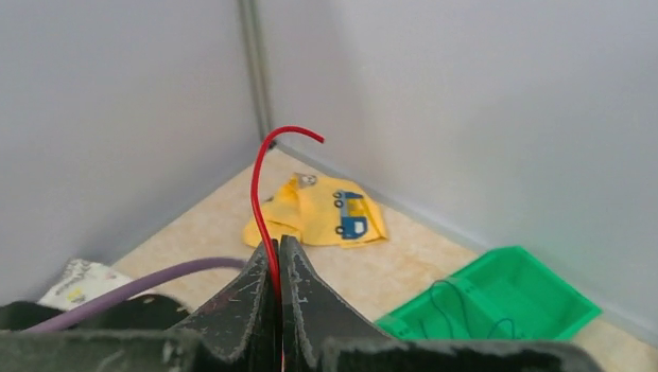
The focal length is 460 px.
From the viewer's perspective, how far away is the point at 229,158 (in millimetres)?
1037

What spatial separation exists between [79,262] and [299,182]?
0.445 metres

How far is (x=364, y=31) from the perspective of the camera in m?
0.759

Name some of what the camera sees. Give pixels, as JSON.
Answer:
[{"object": "purple hose", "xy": [150, 278]}]

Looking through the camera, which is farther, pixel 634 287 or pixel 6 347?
pixel 634 287

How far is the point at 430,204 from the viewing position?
883 mm

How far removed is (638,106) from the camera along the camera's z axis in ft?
1.866

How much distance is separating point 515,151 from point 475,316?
0.250 metres

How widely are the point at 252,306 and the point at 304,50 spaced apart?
2.737 feet

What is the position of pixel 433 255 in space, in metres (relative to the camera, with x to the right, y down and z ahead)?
(0.181, 0.122, 0.823)

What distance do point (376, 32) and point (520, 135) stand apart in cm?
27.3

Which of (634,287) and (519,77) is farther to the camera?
(634,287)

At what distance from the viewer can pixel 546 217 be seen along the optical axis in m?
0.735

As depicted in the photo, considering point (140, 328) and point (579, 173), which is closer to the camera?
point (140, 328)

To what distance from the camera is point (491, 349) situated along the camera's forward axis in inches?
1.32

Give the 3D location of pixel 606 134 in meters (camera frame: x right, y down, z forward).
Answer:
(0.352, -0.067, 0.609)

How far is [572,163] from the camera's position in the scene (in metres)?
0.661

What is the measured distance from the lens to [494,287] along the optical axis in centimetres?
76.5
